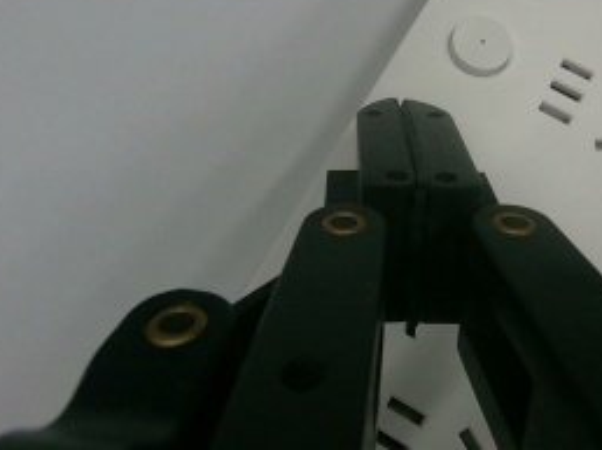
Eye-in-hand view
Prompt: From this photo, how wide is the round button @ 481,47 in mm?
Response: 14 millimetres

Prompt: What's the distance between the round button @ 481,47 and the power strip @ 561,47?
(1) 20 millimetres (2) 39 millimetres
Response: 1

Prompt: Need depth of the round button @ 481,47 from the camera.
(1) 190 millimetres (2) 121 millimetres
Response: 2

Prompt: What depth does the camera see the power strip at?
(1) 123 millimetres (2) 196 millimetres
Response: 1

